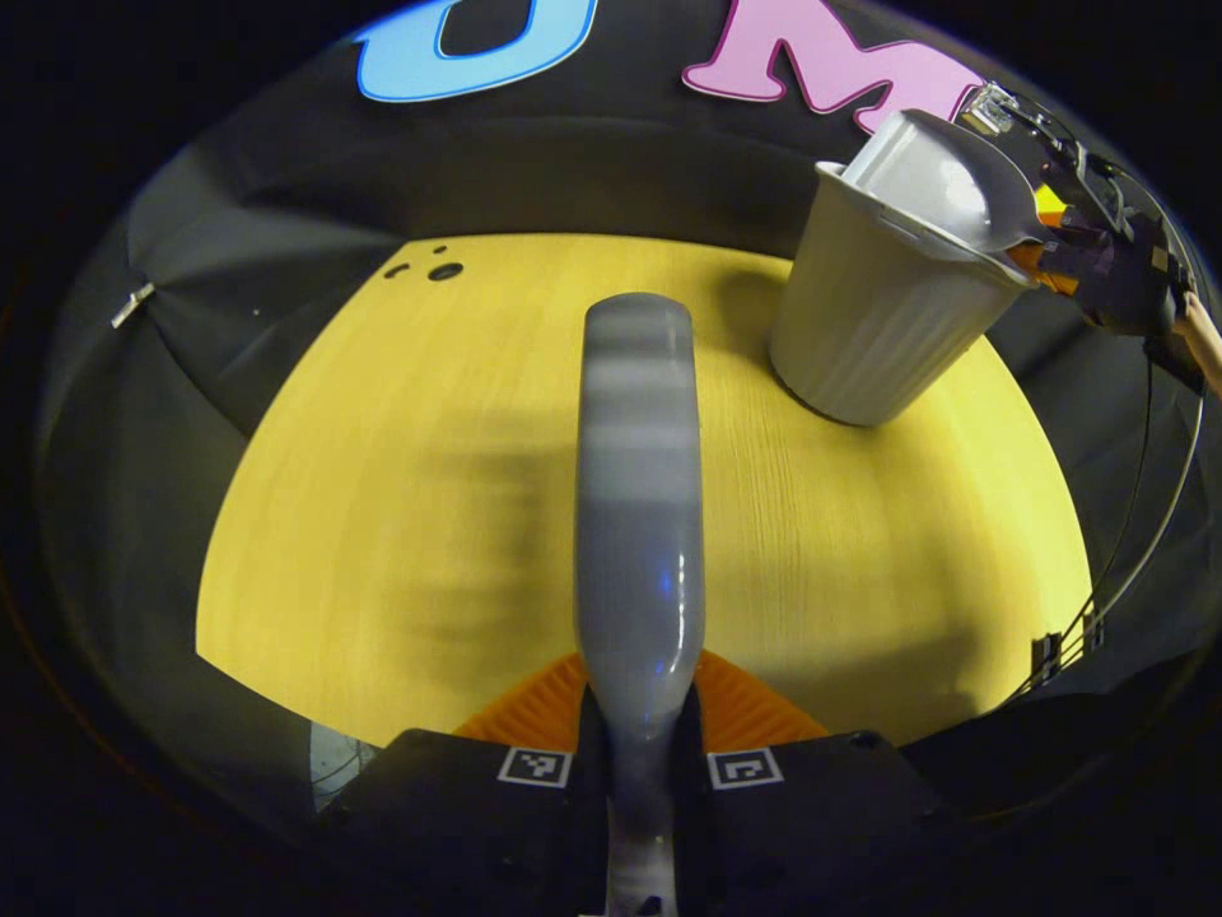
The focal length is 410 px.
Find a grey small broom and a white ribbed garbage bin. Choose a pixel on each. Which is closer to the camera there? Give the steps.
Grey small broom: pixel (638, 484), depth ≈ 11.6 cm
White ribbed garbage bin: pixel (875, 333), depth ≈ 25.5 cm
Depths: 11.6 < 25.5
Closer: grey small broom
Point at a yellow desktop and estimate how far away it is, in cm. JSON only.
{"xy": [404, 510], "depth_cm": 28.1}
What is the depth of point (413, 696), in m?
0.207
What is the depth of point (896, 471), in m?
0.339
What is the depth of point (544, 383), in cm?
35.7
